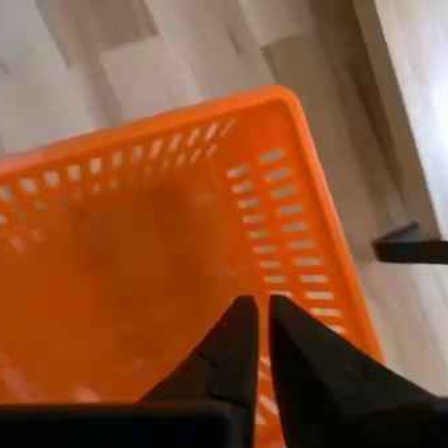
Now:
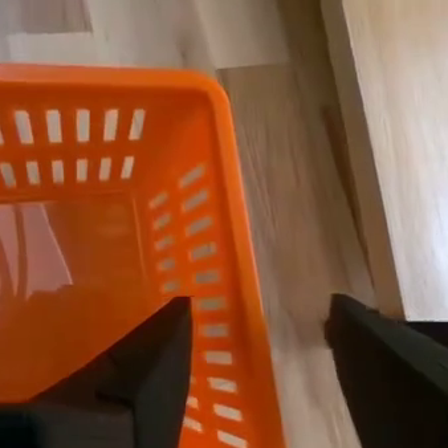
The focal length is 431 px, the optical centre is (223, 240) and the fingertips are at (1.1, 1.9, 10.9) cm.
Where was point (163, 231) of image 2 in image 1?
[245, 194]
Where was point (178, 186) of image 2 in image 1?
[258, 163]
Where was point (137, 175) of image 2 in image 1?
[215, 156]
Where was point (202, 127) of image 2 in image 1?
[279, 122]
